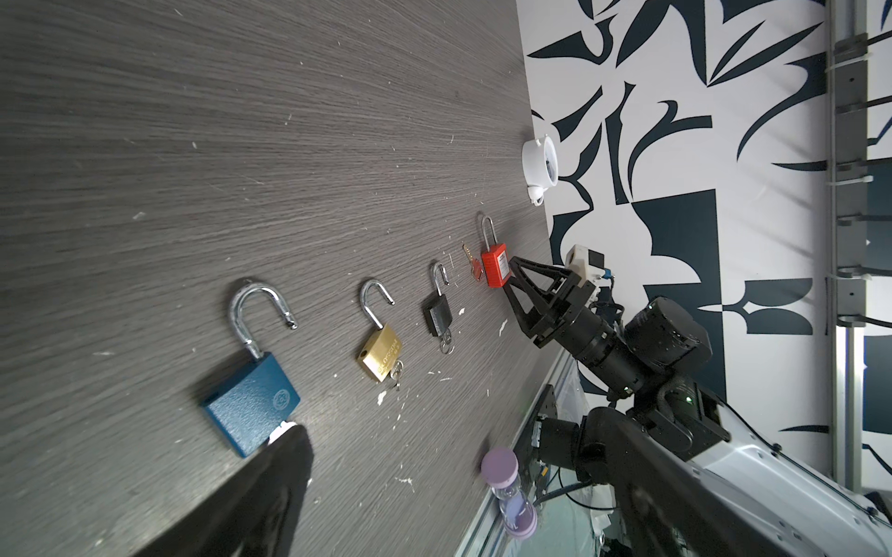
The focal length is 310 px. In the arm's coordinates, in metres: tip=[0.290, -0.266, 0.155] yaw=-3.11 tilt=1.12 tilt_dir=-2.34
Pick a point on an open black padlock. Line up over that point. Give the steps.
Open black padlock: pixel (438, 313)
Going straight down, the gripper lands at: (252, 402)
Offset right in the picture ≈ 0.164 m
Offset up in the picture ≈ 0.053 m
Picture right, in the arm's axes = (cos(yaw), sin(yaw)) = (cos(-3.11), sin(-3.11)) = (-1.000, -0.032)
Picture up, in the arm's axes = (-sin(yaw), cos(yaw)) = (0.032, -1.000)
Move = offset right × picture right + offset up × picture up = 0.164 × (-1.000, -0.032) + 0.053 × (0.032, -1.000) = (-0.162, -0.058) m
New position = tip + move = (0.290, -0.266) + (-0.162, -0.058) = (0.128, -0.324) m
Distance to move = √((-0.162)² + (-0.058)²) = 0.172 m
Already lined up (within 0.02 m)? 0.172 ≥ 0.02, so no
